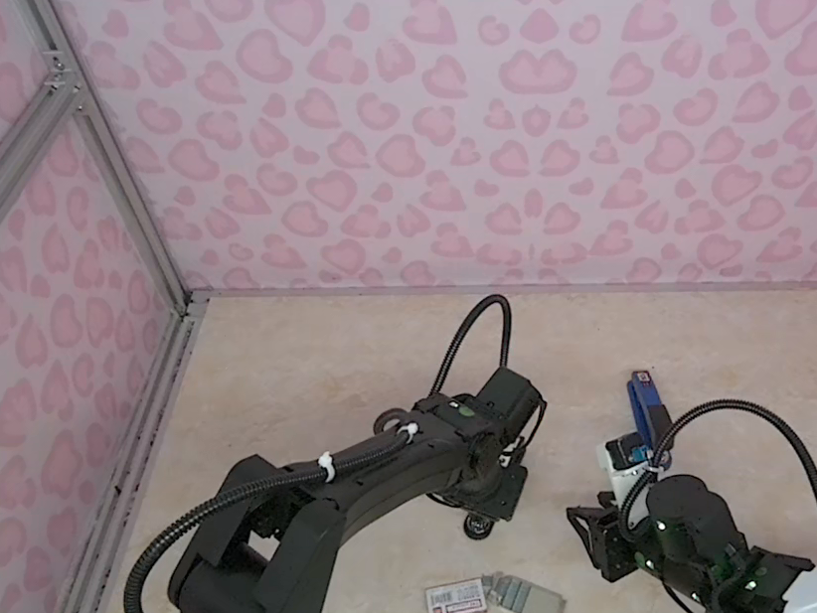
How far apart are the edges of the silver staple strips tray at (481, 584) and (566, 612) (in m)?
0.107
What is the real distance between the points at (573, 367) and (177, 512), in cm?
59.4
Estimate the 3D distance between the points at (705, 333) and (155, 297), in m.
0.889
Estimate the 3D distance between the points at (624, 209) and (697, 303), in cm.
20.9
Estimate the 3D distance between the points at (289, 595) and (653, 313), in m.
0.845
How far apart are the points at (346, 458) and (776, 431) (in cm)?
40.9
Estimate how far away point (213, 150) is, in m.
1.053
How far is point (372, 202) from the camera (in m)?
1.126
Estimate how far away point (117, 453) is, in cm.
108.5
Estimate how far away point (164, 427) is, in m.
1.072
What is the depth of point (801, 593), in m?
0.606
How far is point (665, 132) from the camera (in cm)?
105.0
